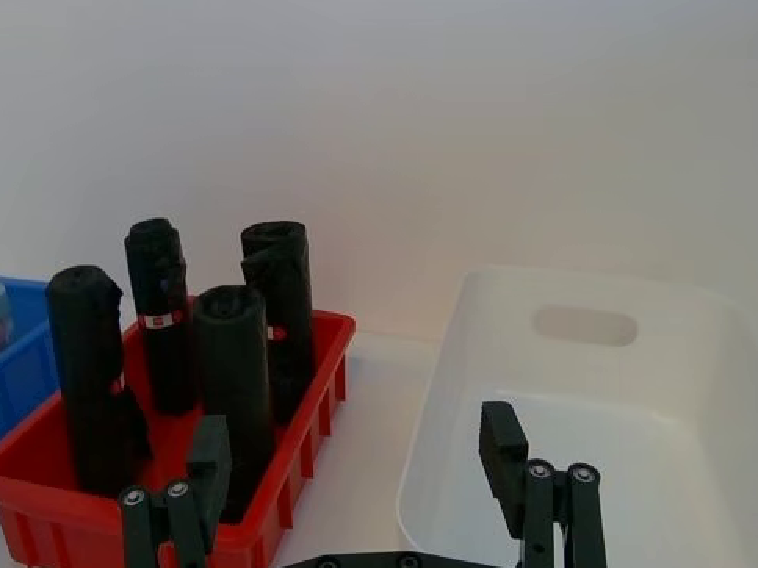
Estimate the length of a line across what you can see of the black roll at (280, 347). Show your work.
True size ≈ 15.7 cm
Endpoints: (272, 223), (285, 423)
Size in the image = √((285 − 272)² + (423 − 223)²) = 200 px
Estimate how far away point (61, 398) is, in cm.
41.6
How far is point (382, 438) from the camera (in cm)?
47.7
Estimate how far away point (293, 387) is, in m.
0.465
